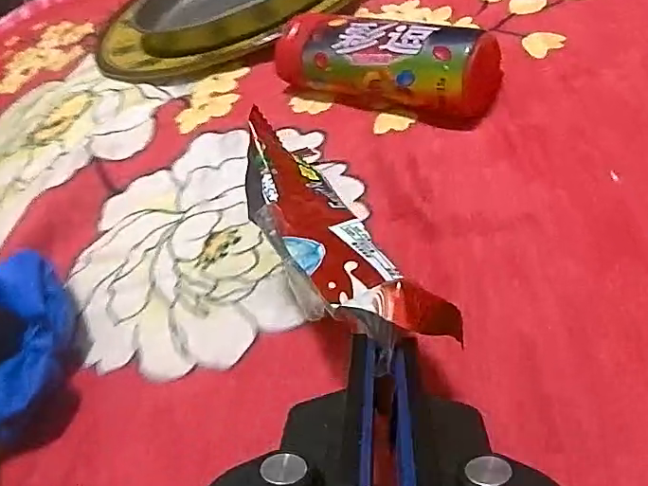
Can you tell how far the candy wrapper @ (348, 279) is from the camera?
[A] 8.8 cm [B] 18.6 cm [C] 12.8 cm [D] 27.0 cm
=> C
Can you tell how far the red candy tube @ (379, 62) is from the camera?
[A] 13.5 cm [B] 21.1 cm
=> B
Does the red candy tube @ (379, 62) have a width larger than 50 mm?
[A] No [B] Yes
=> A
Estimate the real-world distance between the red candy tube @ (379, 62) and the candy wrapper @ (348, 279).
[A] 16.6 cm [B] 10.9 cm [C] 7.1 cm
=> B
